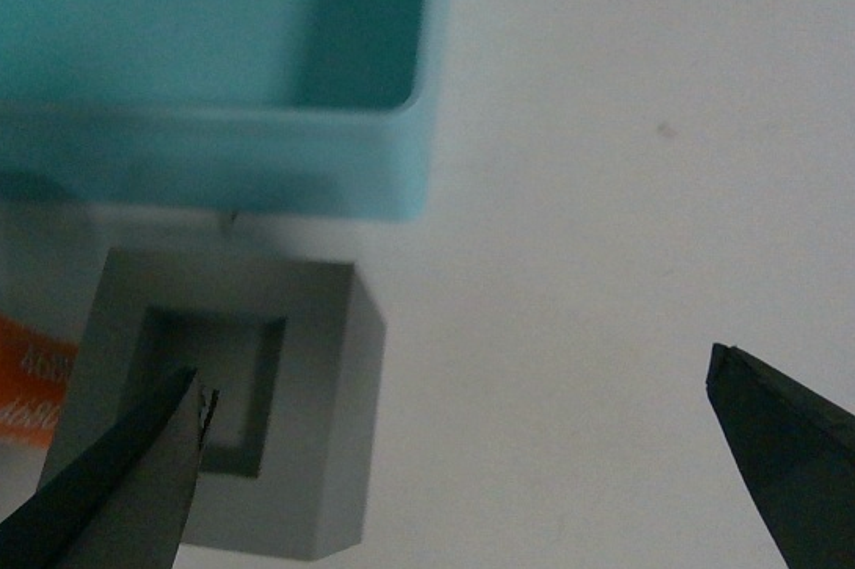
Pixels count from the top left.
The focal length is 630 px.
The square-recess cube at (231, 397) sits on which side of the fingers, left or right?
Should be left.
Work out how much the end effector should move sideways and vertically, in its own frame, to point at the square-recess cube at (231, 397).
It's 59mm to the left and 86mm down in the gripper's frame.
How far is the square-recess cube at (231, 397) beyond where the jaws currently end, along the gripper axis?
About 80mm along the axis.
